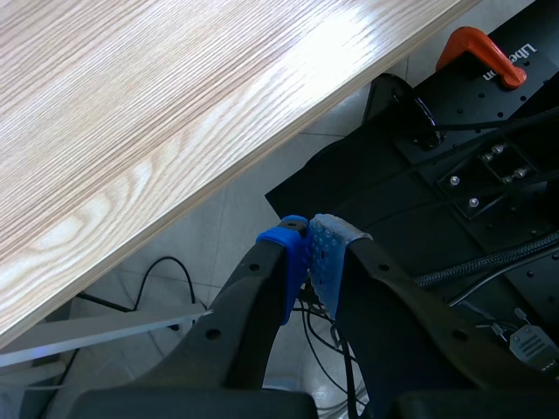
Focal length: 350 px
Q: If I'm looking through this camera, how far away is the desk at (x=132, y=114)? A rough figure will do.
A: 8 in
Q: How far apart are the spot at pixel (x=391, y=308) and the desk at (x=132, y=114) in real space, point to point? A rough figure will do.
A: 7 in
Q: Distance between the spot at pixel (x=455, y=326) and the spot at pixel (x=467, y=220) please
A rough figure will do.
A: 13 in
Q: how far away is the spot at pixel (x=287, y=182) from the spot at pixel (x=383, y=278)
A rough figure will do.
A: 13 in
